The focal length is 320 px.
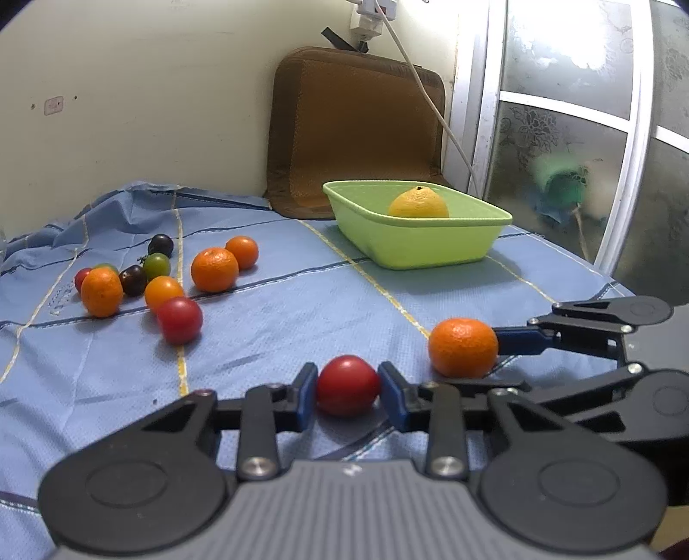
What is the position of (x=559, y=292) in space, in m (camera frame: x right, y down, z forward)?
(0.219, -0.004, 0.288)

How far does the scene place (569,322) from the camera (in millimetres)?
158

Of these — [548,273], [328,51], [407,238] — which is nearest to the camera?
[407,238]

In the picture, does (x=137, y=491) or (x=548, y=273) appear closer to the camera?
(x=137, y=491)

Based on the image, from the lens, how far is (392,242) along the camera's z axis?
0.27 meters

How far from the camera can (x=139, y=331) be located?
19.0cm

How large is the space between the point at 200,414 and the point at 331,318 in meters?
0.15

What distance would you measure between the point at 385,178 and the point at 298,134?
204 mm

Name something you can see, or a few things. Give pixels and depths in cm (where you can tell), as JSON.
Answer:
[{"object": "brown cushion", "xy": [357, 125], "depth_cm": 50.8}, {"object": "white cable", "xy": [429, 100]}, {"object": "frosted glass door", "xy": [581, 129]}, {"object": "blue cloth", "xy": [280, 323], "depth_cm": 21.5}, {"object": "yellow citrus fruit", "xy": [418, 203], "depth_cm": 31.9}, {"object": "green tub", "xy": [413, 235], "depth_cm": 26.6}]

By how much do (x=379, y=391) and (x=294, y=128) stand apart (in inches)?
17.87

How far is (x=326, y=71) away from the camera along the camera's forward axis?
0.42 meters

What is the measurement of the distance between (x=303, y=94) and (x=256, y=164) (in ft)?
0.45

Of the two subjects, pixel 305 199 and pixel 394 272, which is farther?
pixel 305 199

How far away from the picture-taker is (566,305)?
0.18 m

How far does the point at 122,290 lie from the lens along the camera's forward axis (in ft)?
0.68

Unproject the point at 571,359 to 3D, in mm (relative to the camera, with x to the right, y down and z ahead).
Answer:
(167, 48, 199)

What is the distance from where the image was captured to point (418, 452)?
138mm

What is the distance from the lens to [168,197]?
16.15 inches
